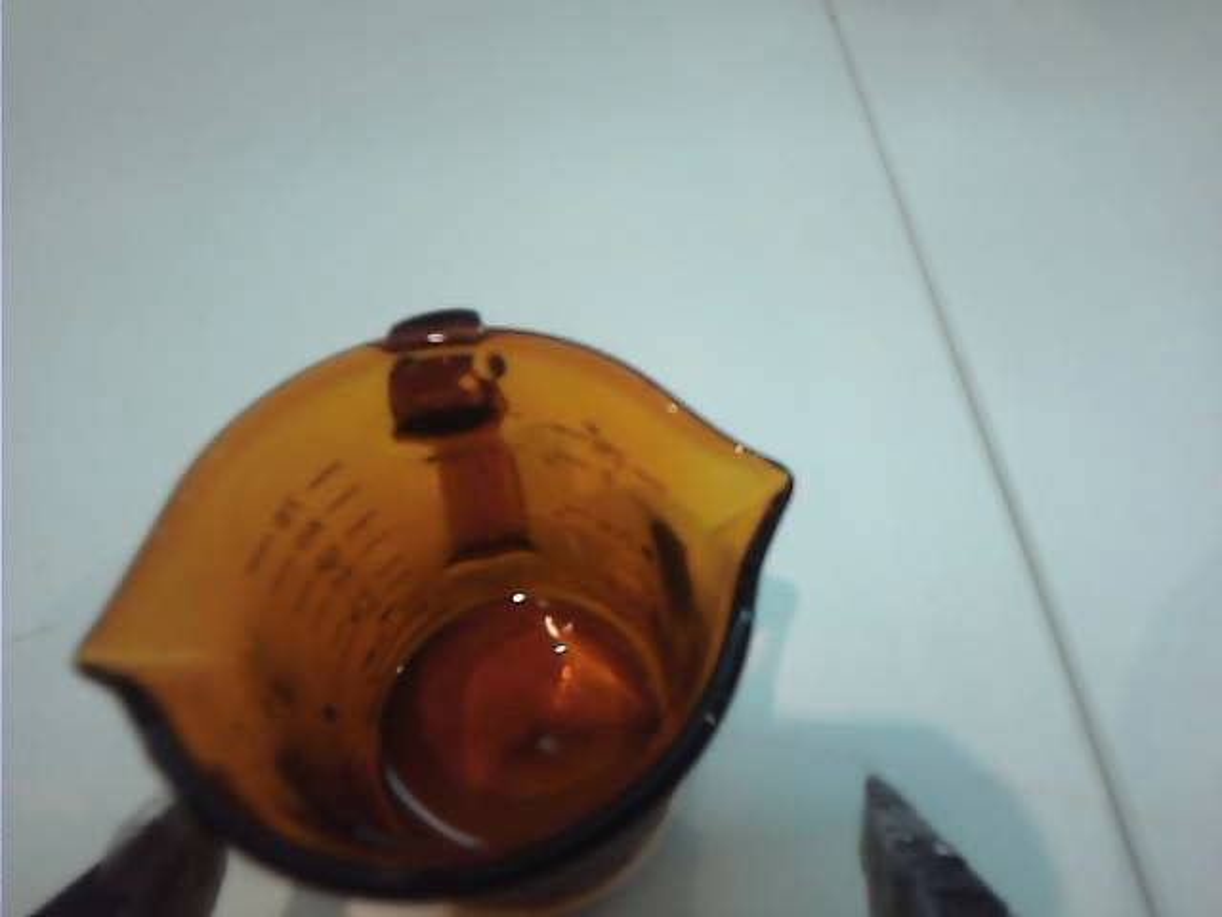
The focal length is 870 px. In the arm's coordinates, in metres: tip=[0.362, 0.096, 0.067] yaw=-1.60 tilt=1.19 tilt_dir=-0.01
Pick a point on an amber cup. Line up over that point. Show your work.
Amber cup: pixel (461, 612)
Where the gripper would land: (570, 863)
Error right in the picture ≈ -0.020 m
Error up in the picture ≈ 0.037 m
Picture right, in the arm's axes = (cos(yaw), sin(yaw)) = (cos(-1.60), sin(-1.60)) = (-0.029, -1.000)
Picture up, in the arm's axes = (-sin(yaw), cos(yaw)) = (1.000, -0.029)
Move = error right × picture right + error up × picture up = -0.020 × (-0.029, -1.000) + 0.037 × (1.000, -0.029) = (0.038, 0.019) m
Goal = tip + move = (0.362, 0.096) + (0.038, 0.019) = (0.400, 0.115) m
Distance to move = √(0.038² + 0.019²) = 0.042 m
Lined up before the move (within 0.02 m)? 0.042 ≥ 0.02, so no
